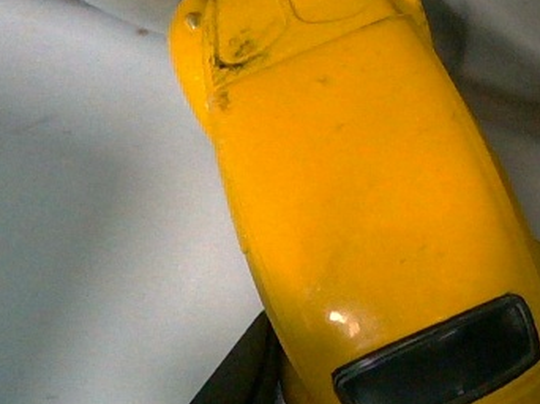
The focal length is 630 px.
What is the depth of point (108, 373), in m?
0.133
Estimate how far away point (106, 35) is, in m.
0.151
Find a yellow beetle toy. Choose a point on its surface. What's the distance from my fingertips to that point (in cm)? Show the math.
Where the fingertips would meet: pixel (420, 318), depth ≈ 10.2 cm
Yellow beetle toy: pixel (367, 242), depth ≈ 7.5 cm
Forward = object depth - fingertip depth = 7.5 - 10.2 = -2.7 cm
Right of the fingertips ≈ -0.9 cm
Down from the fingertips ≈ -1.5 cm
Total distance = sqrt(forward^2 + right^2 + down^2) = sqrt((-2.7)^2 + (-0.9)^2 + (-1.5)^2) = 3.2 cm
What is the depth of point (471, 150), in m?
0.077
